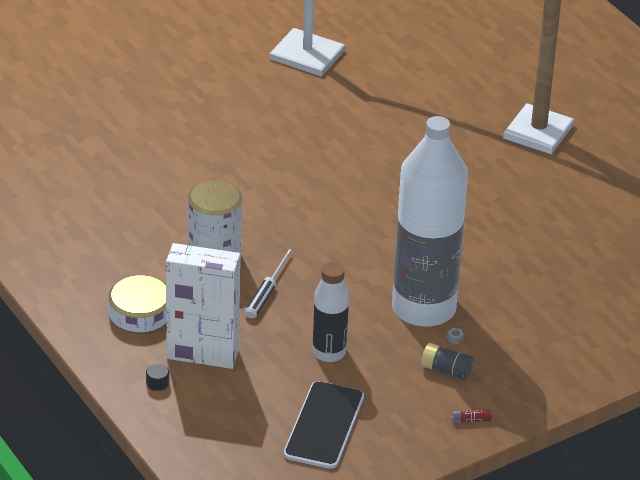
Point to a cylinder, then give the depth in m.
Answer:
(157, 377), 3.385 m

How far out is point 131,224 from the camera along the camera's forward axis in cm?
365.6

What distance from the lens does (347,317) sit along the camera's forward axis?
3422 mm

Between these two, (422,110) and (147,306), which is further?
(422,110)

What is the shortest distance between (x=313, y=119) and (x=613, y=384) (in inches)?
27.05

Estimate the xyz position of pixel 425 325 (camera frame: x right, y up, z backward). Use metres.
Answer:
(0.142, -0.115, -3.510)

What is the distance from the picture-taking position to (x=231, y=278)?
3.333m

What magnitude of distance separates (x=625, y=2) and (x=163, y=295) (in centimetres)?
207.3

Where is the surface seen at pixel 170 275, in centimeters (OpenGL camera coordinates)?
(-19.2, -4.6, -335.0)

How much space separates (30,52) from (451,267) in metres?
0.858

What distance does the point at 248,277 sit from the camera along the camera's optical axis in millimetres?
3577

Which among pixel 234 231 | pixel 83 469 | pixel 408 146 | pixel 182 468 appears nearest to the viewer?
pixel 182 468

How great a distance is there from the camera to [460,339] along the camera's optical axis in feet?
11.435

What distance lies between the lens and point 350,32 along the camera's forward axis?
13.225 feet

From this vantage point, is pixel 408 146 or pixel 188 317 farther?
pixel 408 146

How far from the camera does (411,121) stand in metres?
3.861

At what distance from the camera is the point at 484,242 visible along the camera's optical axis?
3.651 metres

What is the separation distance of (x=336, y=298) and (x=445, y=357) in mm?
167
